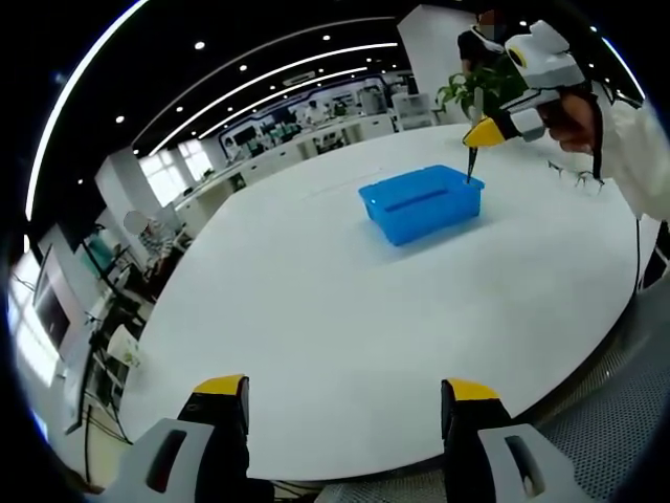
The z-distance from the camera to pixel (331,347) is 21.3 cm.
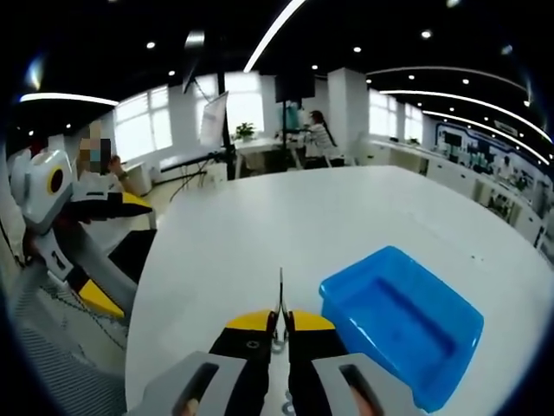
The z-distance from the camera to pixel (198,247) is 30.3 cm.
